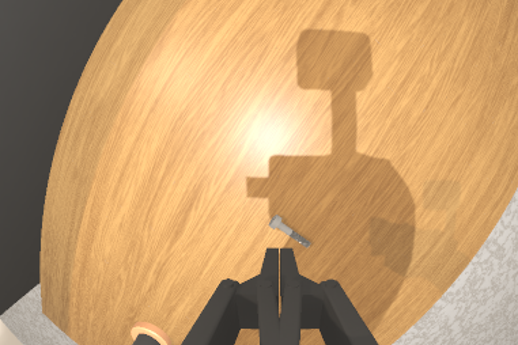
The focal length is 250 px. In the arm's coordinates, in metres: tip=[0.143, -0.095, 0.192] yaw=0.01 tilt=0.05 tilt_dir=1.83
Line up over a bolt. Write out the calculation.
Bolt: at (287, 230)
Where the gripper would land: (282, 176)
Error right in the image ≈ 0.008 m
Error up in the image ≈ -0.070 m
Image right, in the arm's axes = (cos(yaw), sin(yaw)) = (cos(0.01), sin(0.01)) = (1.000, 0.010)
Image up, in the arm's axes = (-sin(yaw), cos(yaw)) = (-0.010, 1.000)
Move = error right × image right + error up × image up = 0.008 × (1.000, 0.010) + (-0.070) × (-0.010, 1.000) = (0.009, -0.070) m
Goal = tip + move = (0.143, -0.095) + (0.009, -0.070) = (0.152, -0.165) m
Length of the move = √(0.009² + (-0.070)²) = 0.071 m
Lined up to begin with (within 0.02 m)? 0.071 ≥ 0.02, so no
